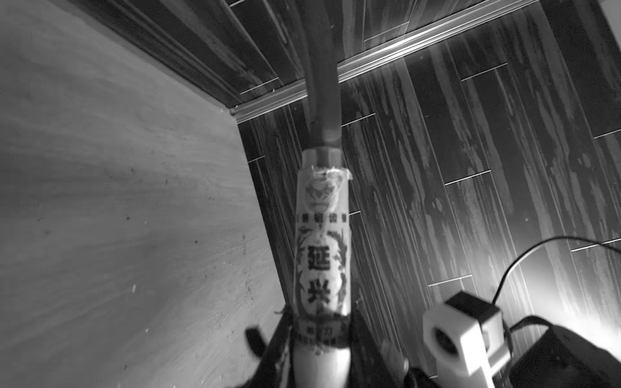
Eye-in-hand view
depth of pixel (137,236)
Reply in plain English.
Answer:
The distance from the camera to pixel (137,236) comes out to 258 millimeters.
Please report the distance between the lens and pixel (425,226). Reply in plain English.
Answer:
Pixel (425,226) is at a depth of 571 millimeters.
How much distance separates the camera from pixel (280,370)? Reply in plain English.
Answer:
From where the picture was taken, pixel (280,370) is about 56 millimeters away.
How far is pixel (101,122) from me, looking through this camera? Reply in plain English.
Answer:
As far as I can tell, pixel (101,122) is 255 millimeters from the camera.
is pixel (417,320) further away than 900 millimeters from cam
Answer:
no
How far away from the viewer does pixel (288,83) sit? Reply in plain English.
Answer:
Measured from the camera, pixel (288,83) is 584 millimeters away.
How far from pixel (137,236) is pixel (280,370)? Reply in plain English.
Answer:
The distance of pixel (280,370) from pixel (137,236) is about 288 millimeters.
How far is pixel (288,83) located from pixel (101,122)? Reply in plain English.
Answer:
The 3D distance between pixel (288,83) and pixel (101,122) comes to 426 millimeters.
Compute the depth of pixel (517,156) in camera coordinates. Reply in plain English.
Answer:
Pixel (517,156) has a depth from the camera of 537 millimeters.
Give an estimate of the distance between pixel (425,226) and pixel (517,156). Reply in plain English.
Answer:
The distance from pixel (425,226) to pixel (517,156) is 271 millimeters.
